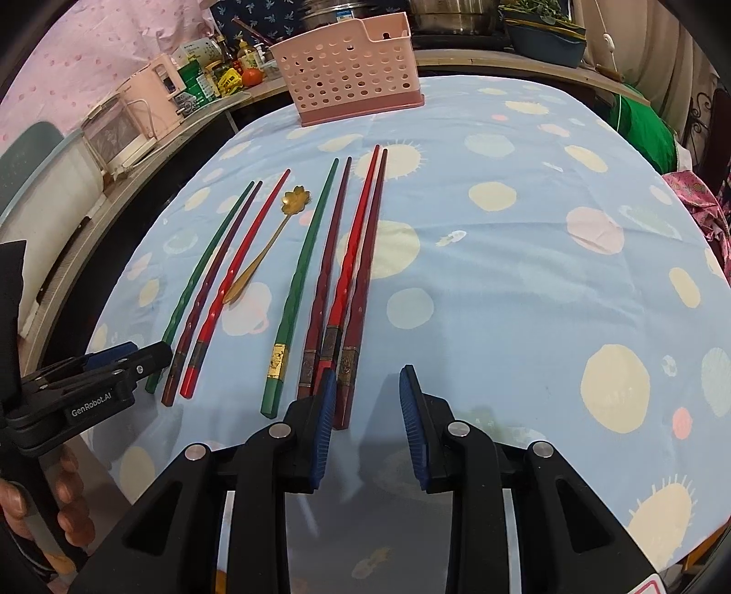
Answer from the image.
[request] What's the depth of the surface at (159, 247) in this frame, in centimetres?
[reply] The depth is 27.1 centimetres.
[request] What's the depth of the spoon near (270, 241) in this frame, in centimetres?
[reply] The depth is 20.8 centimetres.
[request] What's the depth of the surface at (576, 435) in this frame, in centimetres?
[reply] The depth is 9.0 centimetres.
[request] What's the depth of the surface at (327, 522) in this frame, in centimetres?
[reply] The depth is 9.7 centimetres.
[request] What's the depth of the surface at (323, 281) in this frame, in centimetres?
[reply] The depth is 16.9 centimetres.
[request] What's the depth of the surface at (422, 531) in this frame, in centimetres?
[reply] The depth is 8.7 centimetres.
